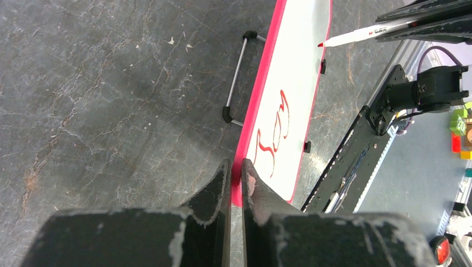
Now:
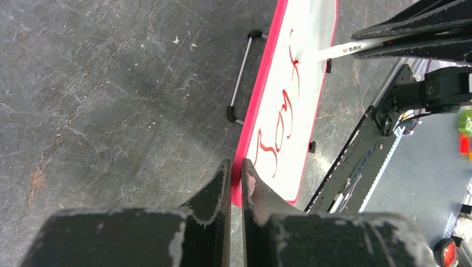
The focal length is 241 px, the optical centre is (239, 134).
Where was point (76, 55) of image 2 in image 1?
[70, 56]
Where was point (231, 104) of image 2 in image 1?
[227, 105]
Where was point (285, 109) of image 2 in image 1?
[282, 109]
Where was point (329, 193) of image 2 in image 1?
[324, 193]
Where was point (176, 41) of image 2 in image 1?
[172, 42]
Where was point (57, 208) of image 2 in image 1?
[52, 210]
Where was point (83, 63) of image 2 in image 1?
[78, 64]
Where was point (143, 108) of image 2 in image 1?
[138, 109]
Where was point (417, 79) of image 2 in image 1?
[409, 80]
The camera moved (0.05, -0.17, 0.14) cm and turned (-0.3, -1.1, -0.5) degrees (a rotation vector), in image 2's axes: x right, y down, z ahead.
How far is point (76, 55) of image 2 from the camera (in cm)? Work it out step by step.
Match in image 1: (70, 56)
Lens distortion: small
Corrected for the turn = (70, 56) rotated by (0.3, 1.1, 0.5) degrees = (77, 54)
Parallax in x = 77 - 76 = 1 px, too small to triangulate
Depth by eye ~ 27.3 cm
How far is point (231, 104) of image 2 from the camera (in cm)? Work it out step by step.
Match in image 1: (227, 105)
Lens distortion: small
Corrected for the turn = (227, 105) rotated by (0.3, 1.1, 0.5) degrees = (232, 104)
Parallax in x = 232 - 231 = 1 px, too small to triangulate
Depth by eye ~ 36.6 cm
